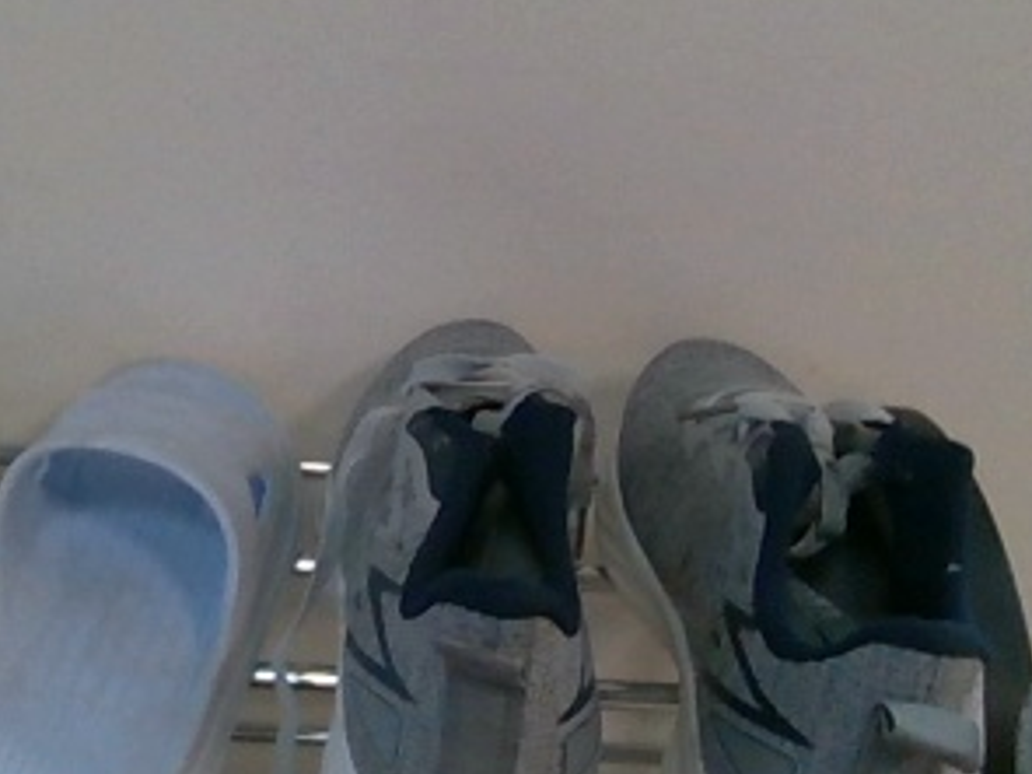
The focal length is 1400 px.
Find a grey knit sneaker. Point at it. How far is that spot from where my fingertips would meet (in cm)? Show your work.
Where the fingertips would meet: at (439, 697), depth ≈ 10.0 cm
Grey knit sneaker: at (785, 527), depth ≈ 38.1 cm
Ahead = object depth - fingertip depth = 38.1 - 10.0 = 28.1 cm
Right of the fingertips ≈ 11.7 cm
Down from the fingertips ≈ 1.7 cm
Total distance = sqrt(ahead^2 + right^2 + down^2) = sqrt(28.1^2 + 11.7^2 + 1.7^2) = 30.5 cm
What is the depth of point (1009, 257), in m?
0.540
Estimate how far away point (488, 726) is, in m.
0.367
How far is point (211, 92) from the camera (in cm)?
52.7
